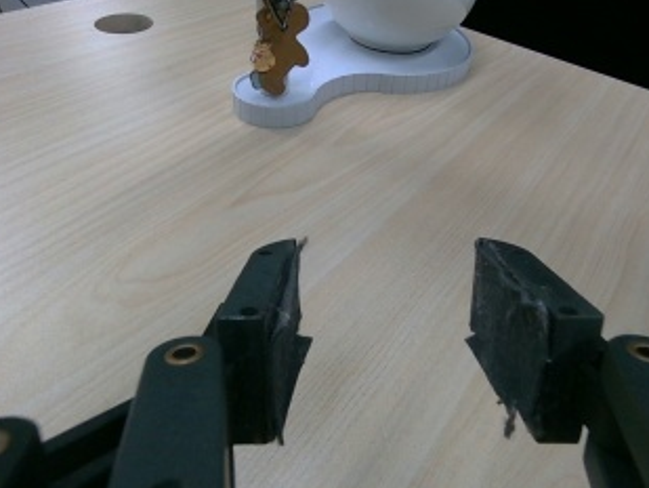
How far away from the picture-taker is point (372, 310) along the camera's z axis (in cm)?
20.6

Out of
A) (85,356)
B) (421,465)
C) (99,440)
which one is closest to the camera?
(99,440)

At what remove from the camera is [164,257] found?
222 millimetres

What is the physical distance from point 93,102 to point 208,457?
0.33 m

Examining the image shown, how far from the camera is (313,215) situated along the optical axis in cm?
24.9

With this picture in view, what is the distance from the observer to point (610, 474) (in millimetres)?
63

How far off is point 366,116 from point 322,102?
0.03m

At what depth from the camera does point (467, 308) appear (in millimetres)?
210

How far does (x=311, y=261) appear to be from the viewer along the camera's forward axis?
0.23 meters

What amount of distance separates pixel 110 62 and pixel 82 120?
88 mm

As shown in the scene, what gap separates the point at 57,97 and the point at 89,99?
2.0cm

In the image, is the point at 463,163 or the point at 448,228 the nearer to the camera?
the point at 448,228

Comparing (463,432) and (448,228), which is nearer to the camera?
(463,432)

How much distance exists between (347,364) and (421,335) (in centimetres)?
3.6

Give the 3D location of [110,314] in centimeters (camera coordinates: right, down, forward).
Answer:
(-9.0, 3.0, 19.7)

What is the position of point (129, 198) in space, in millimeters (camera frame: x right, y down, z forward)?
(-104, -24, 250)

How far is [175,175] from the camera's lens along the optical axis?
266mm

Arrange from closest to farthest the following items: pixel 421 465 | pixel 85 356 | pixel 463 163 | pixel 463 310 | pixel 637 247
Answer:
pixel 421 465, pixel 85 356, pixel 463 310, pixel 637 247, pixel 463 163

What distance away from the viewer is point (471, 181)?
0.28m

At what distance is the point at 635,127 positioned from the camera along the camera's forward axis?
13.53 inches

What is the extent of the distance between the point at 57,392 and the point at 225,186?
0.13 meters

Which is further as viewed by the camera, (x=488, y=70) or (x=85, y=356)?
(x=488, y=70)

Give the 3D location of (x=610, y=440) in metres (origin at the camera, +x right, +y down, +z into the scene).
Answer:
(0.042, 0.029, 0.065)
